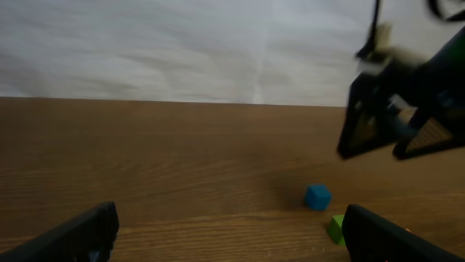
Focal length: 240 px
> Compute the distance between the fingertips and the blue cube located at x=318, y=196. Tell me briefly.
Close to 11.2 inches.
